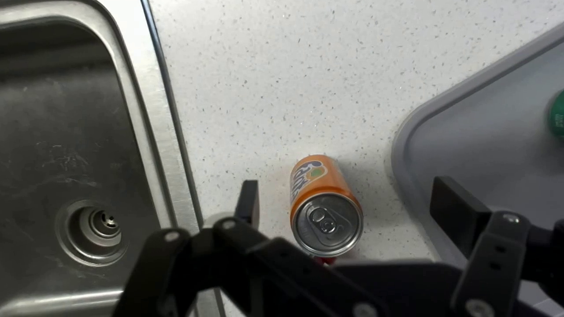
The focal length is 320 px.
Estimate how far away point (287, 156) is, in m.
0.341
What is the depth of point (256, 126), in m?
0.333
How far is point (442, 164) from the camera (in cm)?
33.9
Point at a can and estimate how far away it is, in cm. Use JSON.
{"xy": [326, 211], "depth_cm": 24.8}
